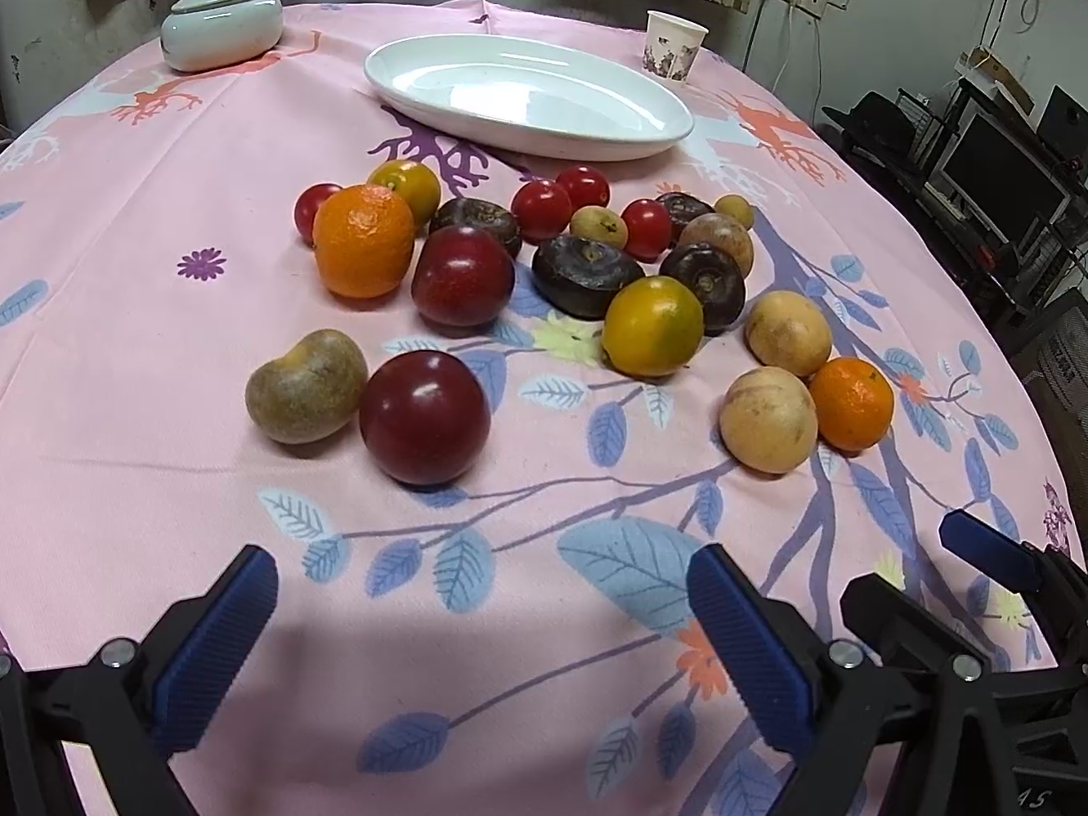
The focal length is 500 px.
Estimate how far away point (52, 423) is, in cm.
14.4
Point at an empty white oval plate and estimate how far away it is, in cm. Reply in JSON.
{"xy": [526, 96], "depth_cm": 35.4}
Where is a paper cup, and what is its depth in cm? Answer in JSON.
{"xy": [675, 47], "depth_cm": 41.5}
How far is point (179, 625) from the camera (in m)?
0.073
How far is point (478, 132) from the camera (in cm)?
25.9
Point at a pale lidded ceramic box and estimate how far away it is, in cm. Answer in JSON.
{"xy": [221, 24], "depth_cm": 33.6}
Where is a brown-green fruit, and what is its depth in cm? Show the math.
Pixel: (307, 386)
Edge pixels: (285, 354), (338, 431)
Size in the image = √((338 - 285)² + (431 - 354)²) = 93 px
True size ≈ 2.8 cm
Depth = focal length × true size / size in the image = 500 × 2.8 / 93 = 15.1 cm
